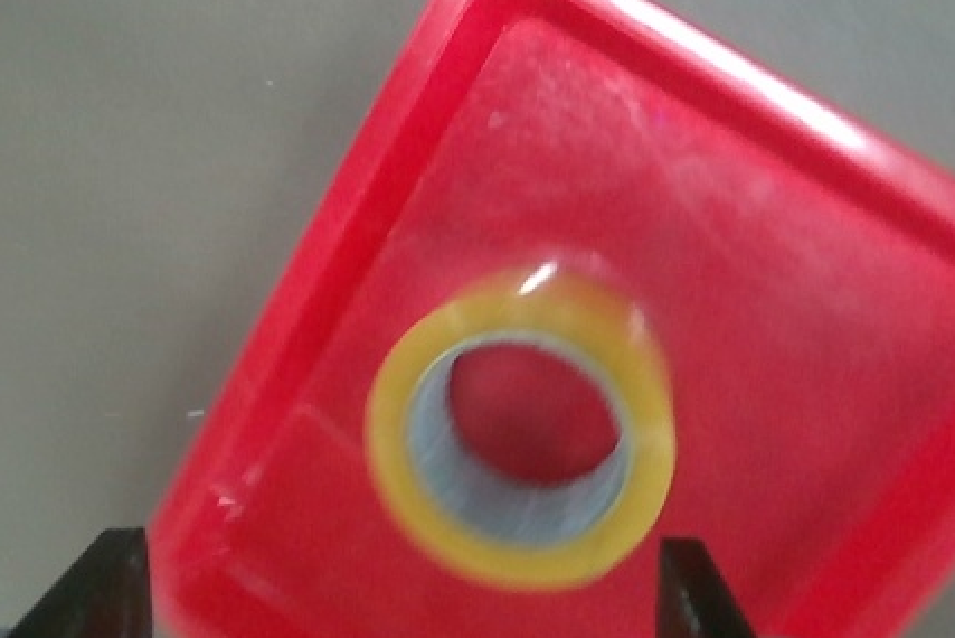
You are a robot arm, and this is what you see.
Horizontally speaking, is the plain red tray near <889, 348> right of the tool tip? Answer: Yes.
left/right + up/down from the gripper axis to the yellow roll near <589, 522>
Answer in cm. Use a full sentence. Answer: In the tool frame, pointing the fingers straight at the yellow roll near <589, 522> calls for a shift of 5.7 centimetres right and 6.4 centimetres down.
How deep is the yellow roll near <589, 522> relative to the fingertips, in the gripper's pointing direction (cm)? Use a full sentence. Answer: Along where the gripper points, the separation between its tips and the yellow roll near <589, 522> is 15.3 centimetres.
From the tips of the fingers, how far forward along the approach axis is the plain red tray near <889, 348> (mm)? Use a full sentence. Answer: Counting only the direction the gripper points, the plain red tray near <889, 348> is ahead of the jaw tips by 157 millimetres.
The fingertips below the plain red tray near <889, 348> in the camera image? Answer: Yes.
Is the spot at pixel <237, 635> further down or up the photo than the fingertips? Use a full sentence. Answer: In the photo, the spot at pixel <237, 635> appears further down.
